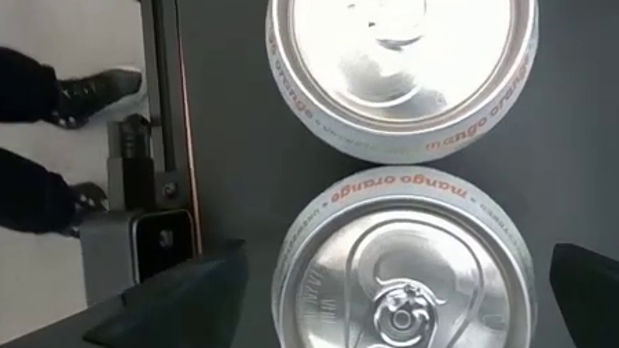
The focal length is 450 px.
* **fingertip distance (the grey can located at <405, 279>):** 1.5 cm.
